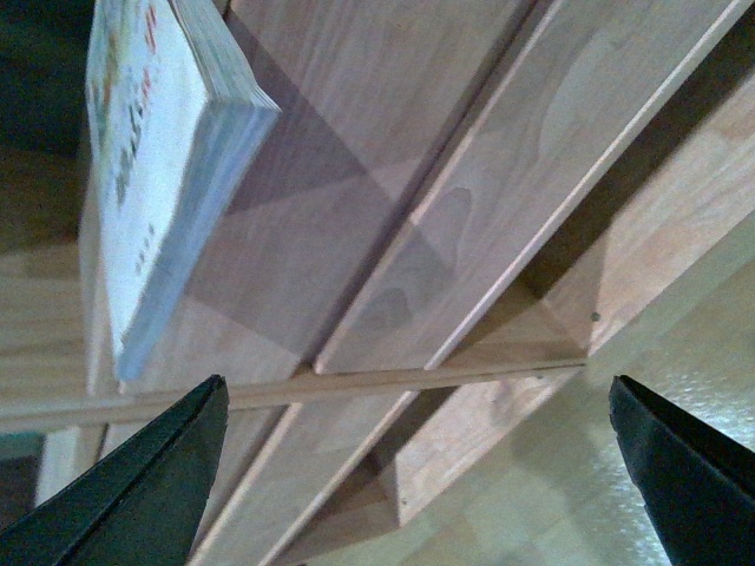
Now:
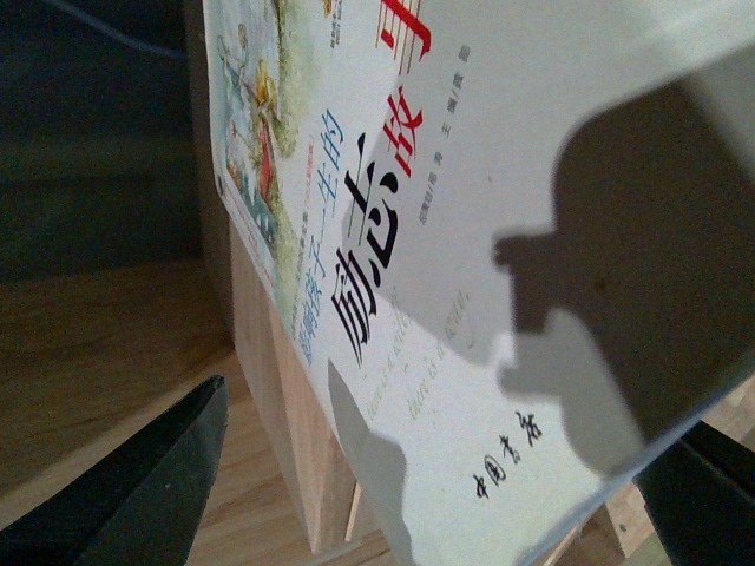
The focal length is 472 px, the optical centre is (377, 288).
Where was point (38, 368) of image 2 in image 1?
out of view
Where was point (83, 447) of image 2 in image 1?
out of view
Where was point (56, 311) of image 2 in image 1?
out of view
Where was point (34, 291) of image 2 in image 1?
out of view
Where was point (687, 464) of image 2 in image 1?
on the gripper
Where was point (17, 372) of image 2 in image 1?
out of view
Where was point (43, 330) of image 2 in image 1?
out of view
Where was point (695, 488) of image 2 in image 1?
on the gripper
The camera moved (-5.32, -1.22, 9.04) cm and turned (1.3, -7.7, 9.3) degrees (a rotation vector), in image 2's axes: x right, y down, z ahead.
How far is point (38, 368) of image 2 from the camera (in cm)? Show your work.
Match in image 1: out of view, so can't triangulate
Depth ≈ 32.1 cm
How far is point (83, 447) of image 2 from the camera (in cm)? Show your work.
Match in image 1: out of view, so can't triangulate
Depth ≈ 27.5 cm
